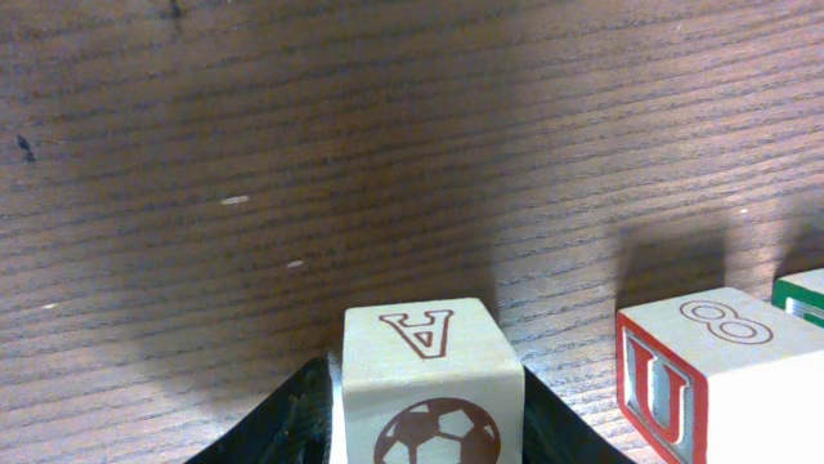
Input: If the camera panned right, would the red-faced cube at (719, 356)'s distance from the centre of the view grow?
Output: No.
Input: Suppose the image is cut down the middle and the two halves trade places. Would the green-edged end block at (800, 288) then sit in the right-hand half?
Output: No.
